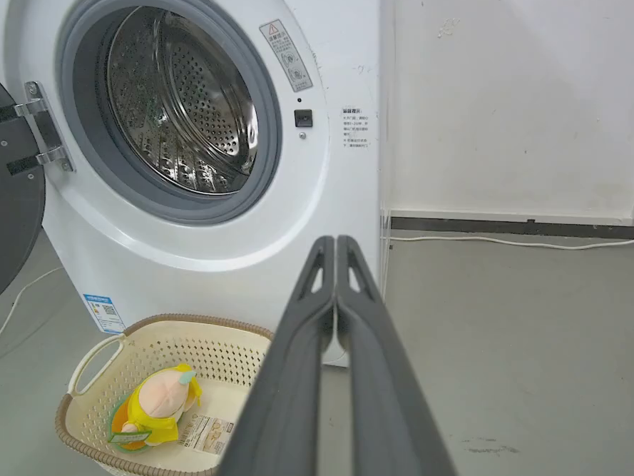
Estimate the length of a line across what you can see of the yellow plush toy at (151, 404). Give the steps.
Actual size ≈ 8.4 cm
Endpoints: (134, 389), (177, 427)
Size in pixels = √((177 - 134)² + (427 - 389)²) = 57 px
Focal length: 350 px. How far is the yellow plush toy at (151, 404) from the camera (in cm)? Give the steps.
Distance = focal length · actual size / size in pixels = 350 · 8.4 / 57 = 51.6 cm
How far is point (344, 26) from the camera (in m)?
0.36
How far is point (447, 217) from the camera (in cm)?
102.0
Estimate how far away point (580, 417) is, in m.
0.56
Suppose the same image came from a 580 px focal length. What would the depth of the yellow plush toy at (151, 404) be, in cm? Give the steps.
Distance = focal length · actual size / size in pixels = 580 · 8.4 / 57 = 85.5 cm
